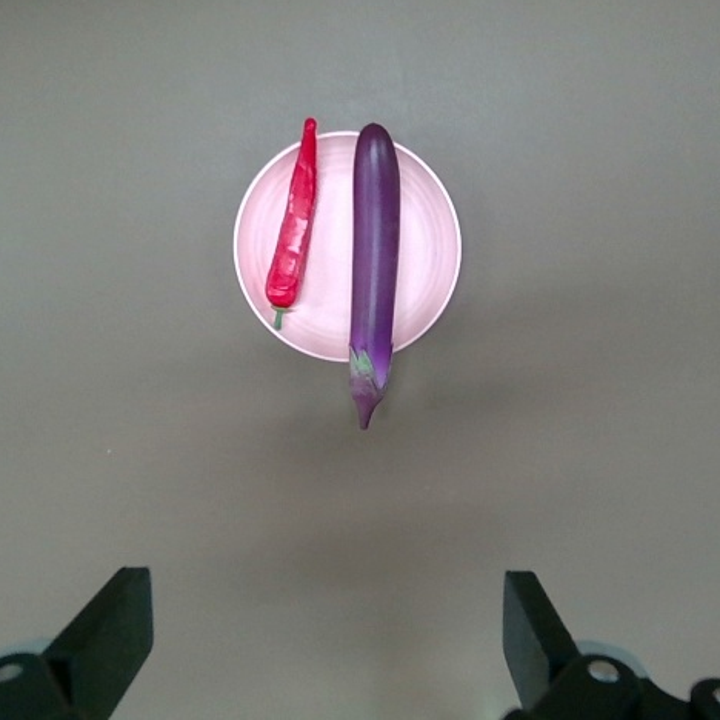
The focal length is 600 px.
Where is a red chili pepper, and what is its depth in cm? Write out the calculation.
Location: (286, 273)
Opposite edges: (274, 321), (316, 146)
Apparent size = sqrt((316 - 274)^2 + (321 - 146)^2) = 180 px
Physical size ≈ 15.4 cm
Distance = focal length * physical size / apparent size = 600 * 15.4 / 180 = 51.3 cm
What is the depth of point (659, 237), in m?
0.528
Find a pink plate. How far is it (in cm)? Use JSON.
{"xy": [317, 323], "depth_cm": 54.9}
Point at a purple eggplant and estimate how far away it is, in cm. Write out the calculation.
Location: (374, 162)
Opposite edges: (371, 414), (378, 125)
Apparent size = sqrt((378 - 371)^2 + (414 - 125)^2) = 289 px
Physical size ≈ 23.6 cm
Distance = focal length * physical size / apparent size = 600 * 23.6 / 289 = 49.0 cm
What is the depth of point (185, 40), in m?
0.499
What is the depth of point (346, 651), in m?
0.636
